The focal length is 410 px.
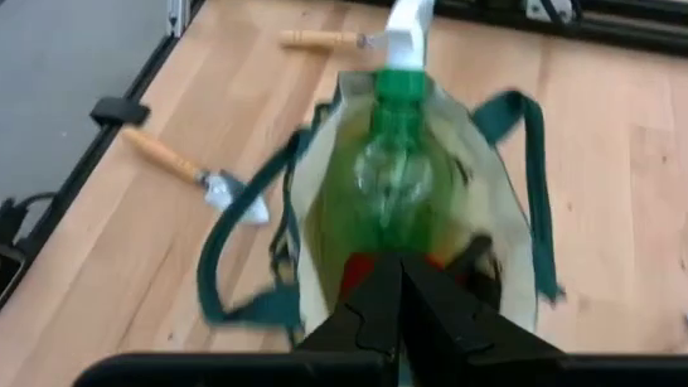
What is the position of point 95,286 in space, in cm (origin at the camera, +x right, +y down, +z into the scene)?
(-21.4, 8.0, 35.2)

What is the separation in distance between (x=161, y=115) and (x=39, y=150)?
136.1cm

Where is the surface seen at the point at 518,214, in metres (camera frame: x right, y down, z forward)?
(0.096, 0.012, 0.220)

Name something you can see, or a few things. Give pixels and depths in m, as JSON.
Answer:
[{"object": "green spray bottle", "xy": [395, 185], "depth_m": 0.250}]

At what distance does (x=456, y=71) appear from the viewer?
452 mm

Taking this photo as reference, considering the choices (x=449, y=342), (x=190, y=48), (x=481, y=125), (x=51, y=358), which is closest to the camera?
(x=449, y=342)

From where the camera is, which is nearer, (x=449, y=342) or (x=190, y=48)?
(x=449, y=342)

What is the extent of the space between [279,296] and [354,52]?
350 mm

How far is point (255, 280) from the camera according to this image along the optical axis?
350 mm

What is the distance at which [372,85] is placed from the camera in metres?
0.253

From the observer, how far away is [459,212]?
0.253 m

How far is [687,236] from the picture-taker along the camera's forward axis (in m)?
0.349

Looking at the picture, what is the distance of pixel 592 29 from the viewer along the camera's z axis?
453 millimetres

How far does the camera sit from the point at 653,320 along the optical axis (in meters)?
0.317

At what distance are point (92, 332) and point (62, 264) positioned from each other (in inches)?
2.87

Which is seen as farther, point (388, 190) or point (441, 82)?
point (441, 82)

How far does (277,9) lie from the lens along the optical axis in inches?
20.12

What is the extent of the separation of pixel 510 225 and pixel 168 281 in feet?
0.925
